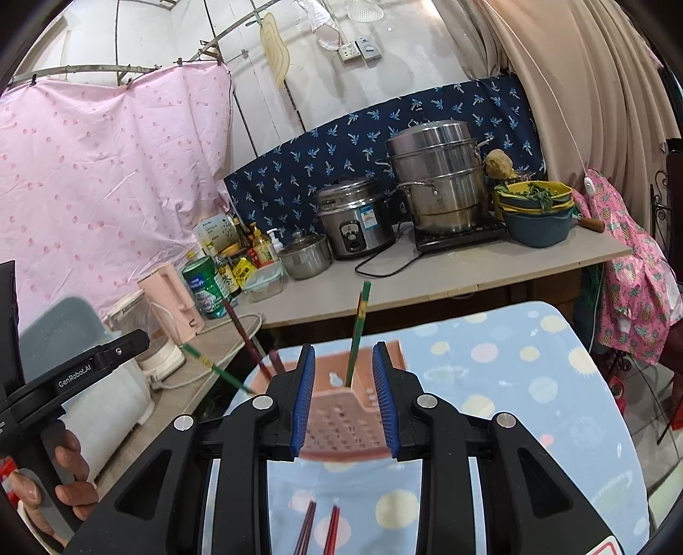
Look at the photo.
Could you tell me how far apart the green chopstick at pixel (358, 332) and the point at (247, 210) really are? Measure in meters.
The real-world distance between the green chopstick at pixel (358, 332) and the point at (247, 210) is approximately 1.167 m.
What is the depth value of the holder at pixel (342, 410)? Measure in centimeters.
The z-distance from the camera to the holder at pixel (342, 410) is 26.0 cm.
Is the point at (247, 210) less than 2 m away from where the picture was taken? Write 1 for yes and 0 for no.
1
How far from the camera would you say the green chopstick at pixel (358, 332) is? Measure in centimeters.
Seen from the camera, the green chopstick at pixel (358, 332) lies at a depth of 28.5 cm.
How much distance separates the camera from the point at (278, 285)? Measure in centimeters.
From where the picture was taken, the point at (278, 285) is about 87.5 cm away.
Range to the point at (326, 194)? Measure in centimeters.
From the viewpoint of this photo, the point at (326, 194) is 85.0 cm away.
